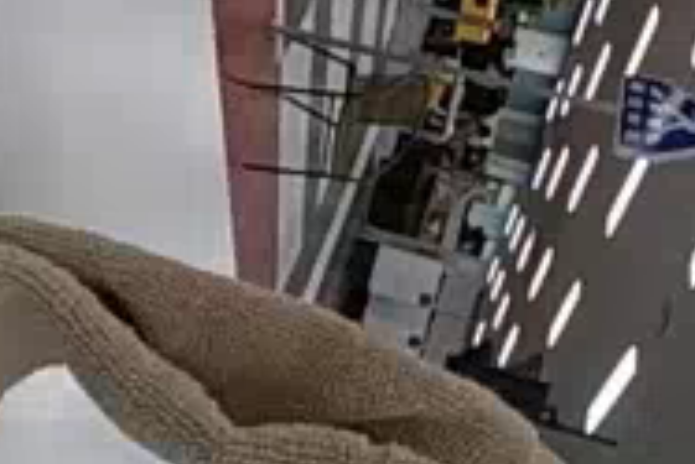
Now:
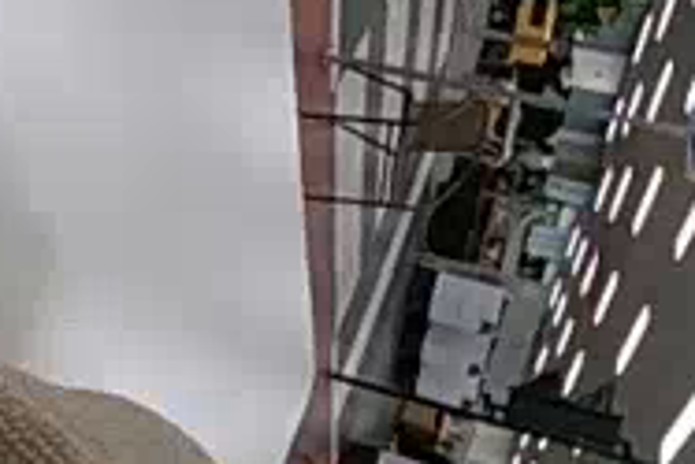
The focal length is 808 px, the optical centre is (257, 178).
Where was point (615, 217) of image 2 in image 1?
[552, 194]
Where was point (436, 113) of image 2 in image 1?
[381, 86]
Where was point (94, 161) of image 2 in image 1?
[5, 78]
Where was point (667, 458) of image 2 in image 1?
[592, 424]
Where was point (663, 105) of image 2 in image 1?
[600, 85]
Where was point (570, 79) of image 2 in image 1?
[513, 60]
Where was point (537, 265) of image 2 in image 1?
[475, 240]
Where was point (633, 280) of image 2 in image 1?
[566, 256]
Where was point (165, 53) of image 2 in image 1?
out of view
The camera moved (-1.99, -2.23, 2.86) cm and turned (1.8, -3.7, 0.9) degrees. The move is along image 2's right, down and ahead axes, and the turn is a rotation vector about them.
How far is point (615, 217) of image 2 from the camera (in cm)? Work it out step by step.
Same point in image 1: (552, 194)
Lens distortion: small
Without the rotation = (552, 194) rotated by (-1.8, 3.7, -0.9) degrees = (613, 215)
Shift in x = 613 - 615 = -2 px, too small to triangulate
Estimated depth ~ 921.7 cm
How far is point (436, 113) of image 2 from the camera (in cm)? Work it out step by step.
Same point in image 1: (381, 86)
Lens distortion: small
Without the rotation = (381, 86) rotated by (-1.8, 3.7, -0.9) degrees = (433, 108)
Shift in y = 108 - 113 = -5 px, too small to triangulate
Estimated depth ~ 357.0 cm
